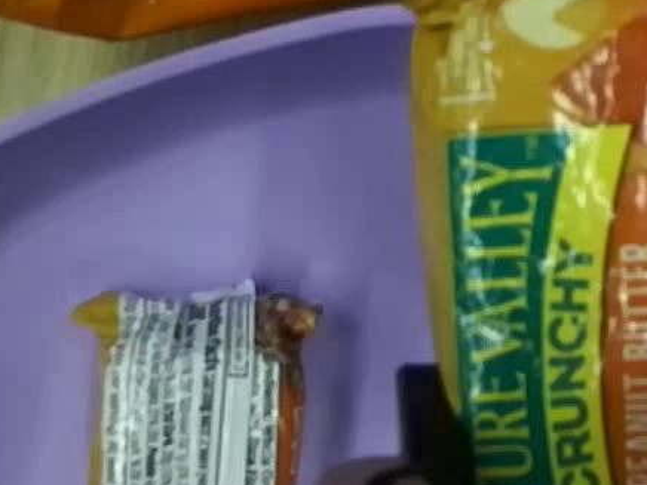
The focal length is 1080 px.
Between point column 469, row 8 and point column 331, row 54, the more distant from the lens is point column 331, row 54.
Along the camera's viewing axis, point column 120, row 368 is 20.9 centimetres out.
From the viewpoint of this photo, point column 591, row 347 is 14.2 centimetres away.
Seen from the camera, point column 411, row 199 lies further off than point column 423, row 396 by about 7.9 centimetres.
